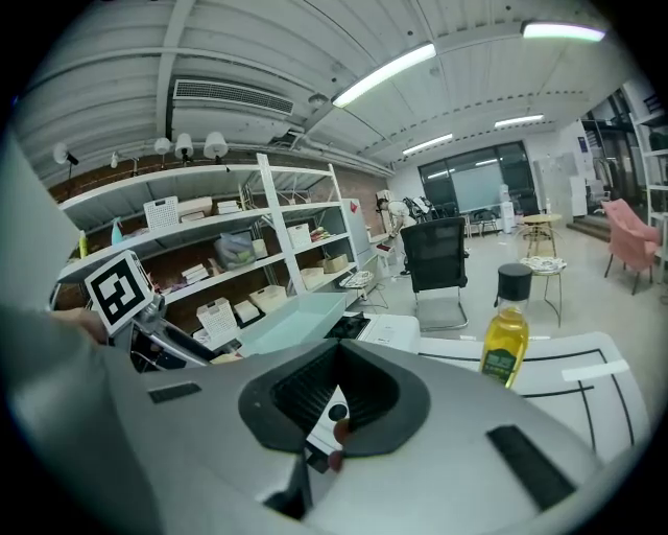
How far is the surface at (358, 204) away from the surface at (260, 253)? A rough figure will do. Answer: 6 feet
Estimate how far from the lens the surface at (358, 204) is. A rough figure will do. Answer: 8 feet
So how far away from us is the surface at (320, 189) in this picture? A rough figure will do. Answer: 9 feet
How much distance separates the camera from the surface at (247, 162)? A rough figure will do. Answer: 6 feet
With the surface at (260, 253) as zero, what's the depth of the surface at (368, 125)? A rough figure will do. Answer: 3 feet
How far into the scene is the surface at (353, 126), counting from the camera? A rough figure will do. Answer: 8 feet
